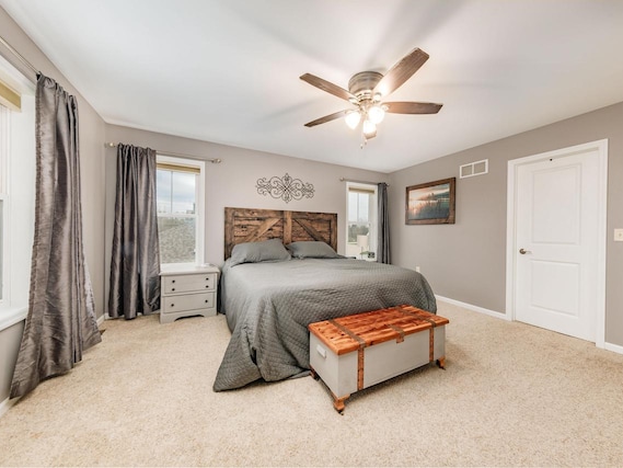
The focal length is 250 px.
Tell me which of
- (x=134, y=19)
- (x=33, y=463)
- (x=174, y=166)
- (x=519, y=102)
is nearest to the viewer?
(x=33, y=463)

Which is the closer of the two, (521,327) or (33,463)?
(33,463)

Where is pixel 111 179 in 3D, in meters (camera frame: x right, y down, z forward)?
(-2.35, -0.65, 3.07)

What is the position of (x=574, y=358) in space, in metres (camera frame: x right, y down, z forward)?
(2.29, 1.08, 2.04)

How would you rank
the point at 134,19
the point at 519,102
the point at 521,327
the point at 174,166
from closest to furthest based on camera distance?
the point at 134,19
the point at 519,102
the point at 521,327
the point at 174,166

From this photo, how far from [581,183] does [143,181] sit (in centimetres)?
484

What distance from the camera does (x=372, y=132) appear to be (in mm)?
2113

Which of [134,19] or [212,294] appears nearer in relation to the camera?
[134,19]

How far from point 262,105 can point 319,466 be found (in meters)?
2.70

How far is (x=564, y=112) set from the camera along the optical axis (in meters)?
2.36

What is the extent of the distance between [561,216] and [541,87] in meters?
1.47

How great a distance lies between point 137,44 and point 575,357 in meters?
4.21

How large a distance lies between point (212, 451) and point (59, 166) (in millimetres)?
2096

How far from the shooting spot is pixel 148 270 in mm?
3091

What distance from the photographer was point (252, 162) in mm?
3782

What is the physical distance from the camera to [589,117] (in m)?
2.33

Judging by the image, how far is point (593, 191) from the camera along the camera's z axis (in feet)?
7.68

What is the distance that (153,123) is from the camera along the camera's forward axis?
300 cm

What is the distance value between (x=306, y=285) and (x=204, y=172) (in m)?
2.43

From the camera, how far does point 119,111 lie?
2.75 m

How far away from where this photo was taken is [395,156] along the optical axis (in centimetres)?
389

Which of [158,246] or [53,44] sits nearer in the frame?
[53,44]

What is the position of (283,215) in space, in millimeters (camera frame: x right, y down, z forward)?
(-431, -298, 3969)
